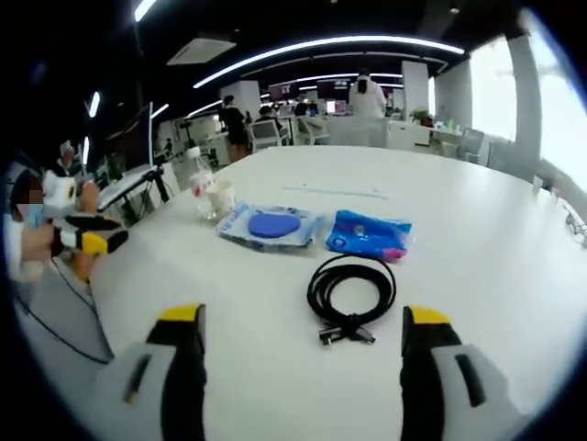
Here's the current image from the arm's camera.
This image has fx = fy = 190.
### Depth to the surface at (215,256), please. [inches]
I'd say 12.5 in.

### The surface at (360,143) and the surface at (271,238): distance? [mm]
Around 1150 mm, point to point.

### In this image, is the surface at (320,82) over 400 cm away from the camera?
no

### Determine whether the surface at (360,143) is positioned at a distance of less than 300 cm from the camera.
yes

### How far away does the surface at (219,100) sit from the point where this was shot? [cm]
Depth: 478.1 cm.

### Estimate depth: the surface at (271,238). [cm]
Close to 33.9 cm.

